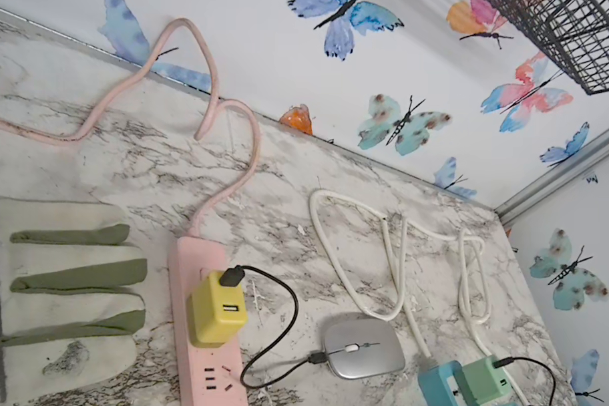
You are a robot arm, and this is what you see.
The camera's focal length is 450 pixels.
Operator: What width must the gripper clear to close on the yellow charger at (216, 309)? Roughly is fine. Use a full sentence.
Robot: The real-world width of the yellow charger at (216, 309) is close to 2 inches.
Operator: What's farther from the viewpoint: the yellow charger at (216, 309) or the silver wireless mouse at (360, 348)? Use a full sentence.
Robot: For the yellow charger at (216, 309) versus the silver wireless mouse at (360, 348), the deeper object is the silver wireless mouse.
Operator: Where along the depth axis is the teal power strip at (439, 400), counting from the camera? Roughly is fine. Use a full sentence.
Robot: The teal power strip at (439, 400) has a depth from the camera of 20 inches.
